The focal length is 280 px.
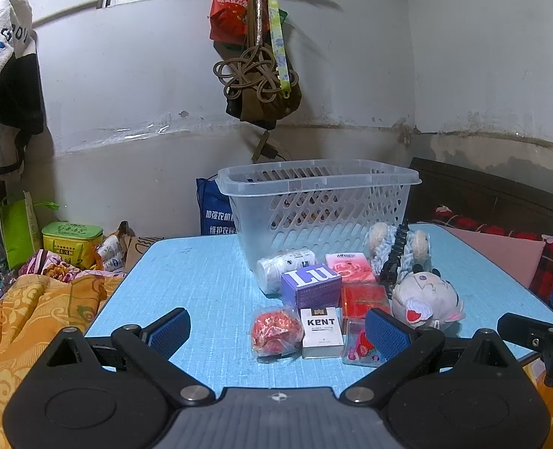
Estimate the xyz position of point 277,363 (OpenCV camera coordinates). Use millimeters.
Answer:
(1, 120, 221)

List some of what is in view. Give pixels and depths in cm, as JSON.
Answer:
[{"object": "purple LU box", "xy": [310, 286], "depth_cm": 27.1}, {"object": "white KENT pack", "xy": [321, 331], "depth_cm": 23.5}, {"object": "blue table", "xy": [202, 281], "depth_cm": 36.3}, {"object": "round plush", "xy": [426, 299], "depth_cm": 21.4}, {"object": "pink packet", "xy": [349, 268], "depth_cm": 32.0}, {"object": "green tin", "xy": [71, 240], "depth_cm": 88.2}]

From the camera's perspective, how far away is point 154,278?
372 mm

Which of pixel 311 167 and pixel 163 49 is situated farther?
pixel 163 49

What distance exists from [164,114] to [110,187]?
1.261ft

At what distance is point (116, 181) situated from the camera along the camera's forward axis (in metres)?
1.03

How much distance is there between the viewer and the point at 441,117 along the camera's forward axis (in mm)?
1158

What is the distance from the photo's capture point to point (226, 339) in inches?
9.97

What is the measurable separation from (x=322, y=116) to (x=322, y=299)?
3.683 feet

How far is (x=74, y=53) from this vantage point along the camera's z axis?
80.6 cm

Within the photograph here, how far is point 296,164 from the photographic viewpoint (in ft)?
1.62

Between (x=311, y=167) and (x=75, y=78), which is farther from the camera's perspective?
(x=75, y=78)

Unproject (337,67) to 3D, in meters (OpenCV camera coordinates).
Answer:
(0.292, -0.761, 1.169)

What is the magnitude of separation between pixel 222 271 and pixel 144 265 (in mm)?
140

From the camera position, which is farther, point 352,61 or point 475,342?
point 352,61

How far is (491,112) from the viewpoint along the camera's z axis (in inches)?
34.12

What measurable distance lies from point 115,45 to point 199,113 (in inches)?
20.63

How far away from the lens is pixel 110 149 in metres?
0.99
